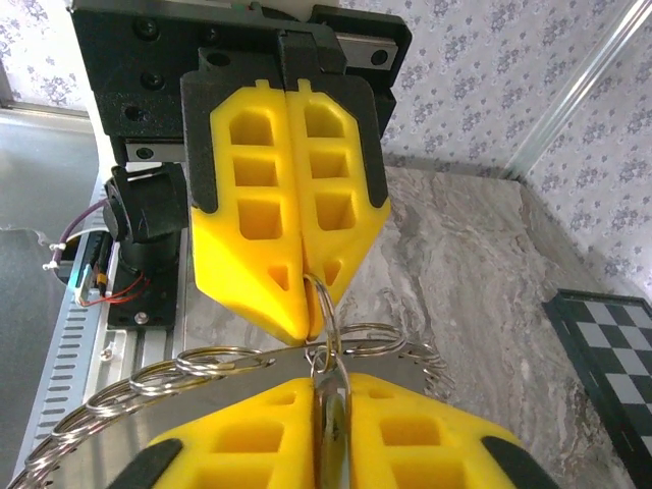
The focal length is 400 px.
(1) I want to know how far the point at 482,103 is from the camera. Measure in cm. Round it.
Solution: 80 centimeters
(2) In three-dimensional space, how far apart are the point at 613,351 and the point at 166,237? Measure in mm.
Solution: 620 millimeters
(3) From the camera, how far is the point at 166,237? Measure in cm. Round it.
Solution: 44 centimeters
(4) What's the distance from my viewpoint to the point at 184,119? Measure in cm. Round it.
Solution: 10 centimeters
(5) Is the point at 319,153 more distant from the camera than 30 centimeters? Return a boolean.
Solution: false
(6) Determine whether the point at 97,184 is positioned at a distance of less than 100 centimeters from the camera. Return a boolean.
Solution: true
